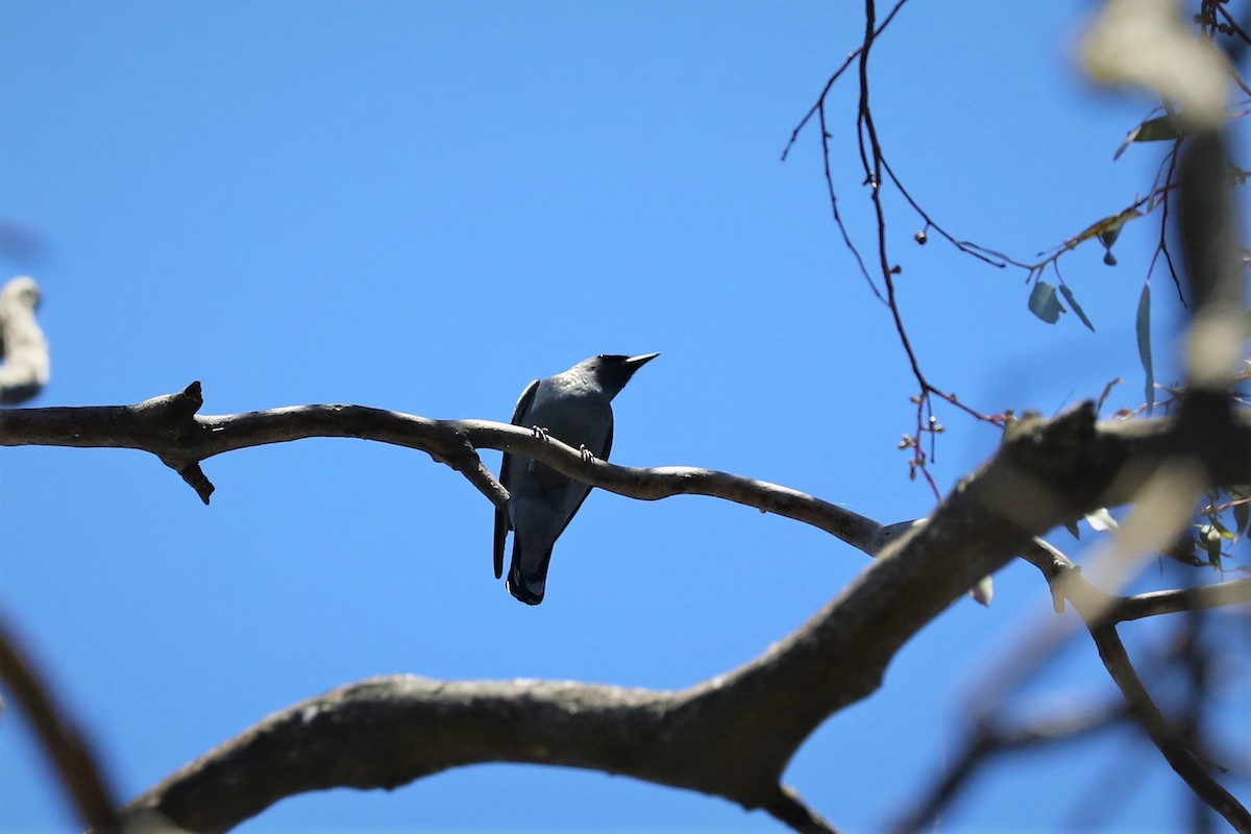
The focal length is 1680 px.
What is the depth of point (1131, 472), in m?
0.83
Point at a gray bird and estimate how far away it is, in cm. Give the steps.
Pixel: (543, 484)
Opposite edges: (508, 589), (598, 357)
Size in the image = √((598 - 508)² + (589 - 357)²) = 249 px
Physical size ≈ 24.0 cm
Depth = focal length · physical size / size in the image = 1680 · 24.0 / 249 = 161.9 cm
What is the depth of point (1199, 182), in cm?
75.1
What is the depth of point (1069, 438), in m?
0.84
